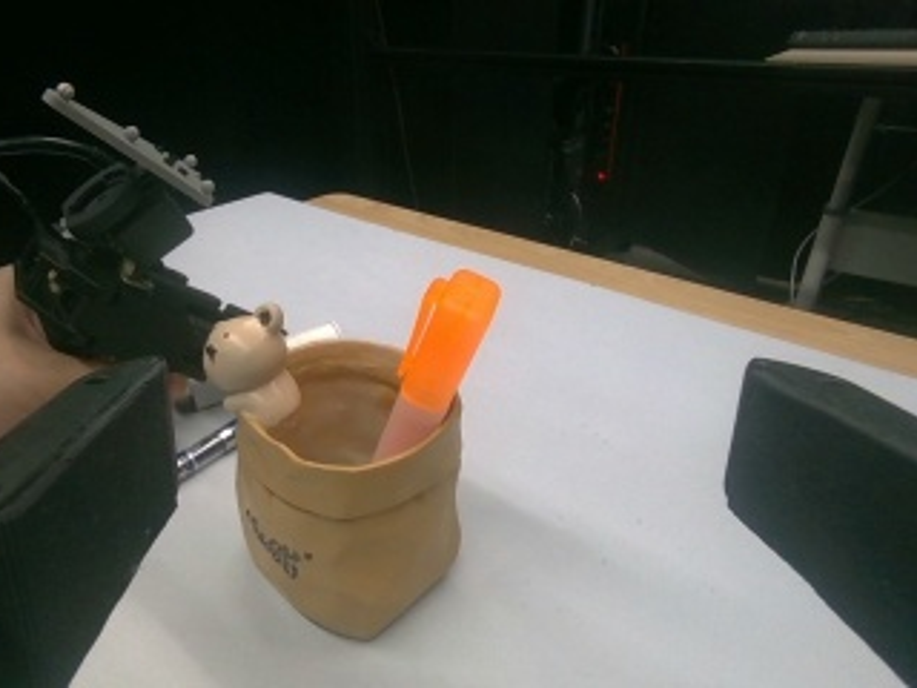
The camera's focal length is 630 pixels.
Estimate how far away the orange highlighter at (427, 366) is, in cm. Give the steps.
Real size ≈ 1.8 cm
Endpoints: (404, 355), (460, 383)
Size in pixels = √((460 − 404)² + (383 − 355)²) = 63 px
Depth = focal length × real size / size in pixels = 630 × 1.8 / 63 = 18.0 cm
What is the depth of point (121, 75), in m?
1.065
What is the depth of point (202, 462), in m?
0.291
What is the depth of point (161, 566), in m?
0.243
